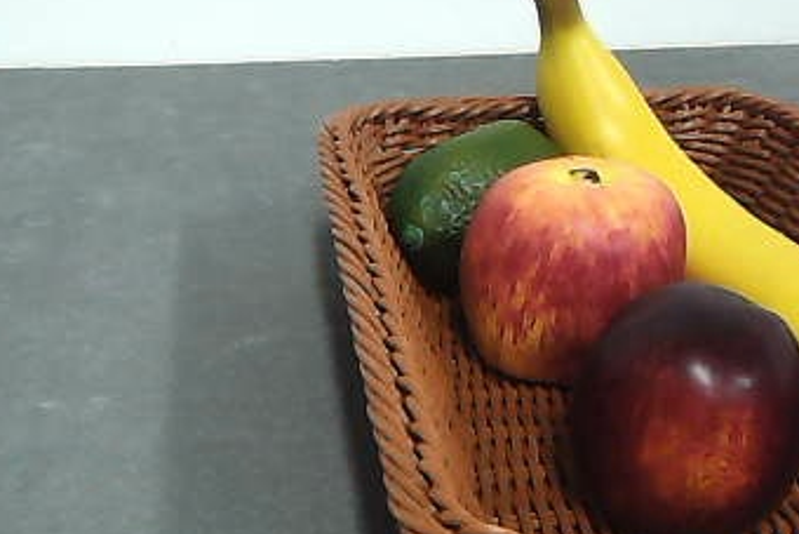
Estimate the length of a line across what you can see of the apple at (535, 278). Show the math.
Actual size: about 7.5 cm
Edges: (471, 337), (650, 173)
Apparent size = sqrt((650 - 471)^2 + (337 - 173)^2) = 243 px
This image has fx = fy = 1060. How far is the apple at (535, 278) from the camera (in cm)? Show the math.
Distance from the camera = focal length * actual size / apparent size = 1060 * 7.5 / 243 = 32.7 cm
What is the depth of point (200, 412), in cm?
36.9
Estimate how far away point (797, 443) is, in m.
0.27
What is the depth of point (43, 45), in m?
0.70
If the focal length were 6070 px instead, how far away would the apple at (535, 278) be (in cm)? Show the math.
Distance from the camera = focal length * actual size / apparent size = 6070 * 7.5 / 243 = 187.3 cm
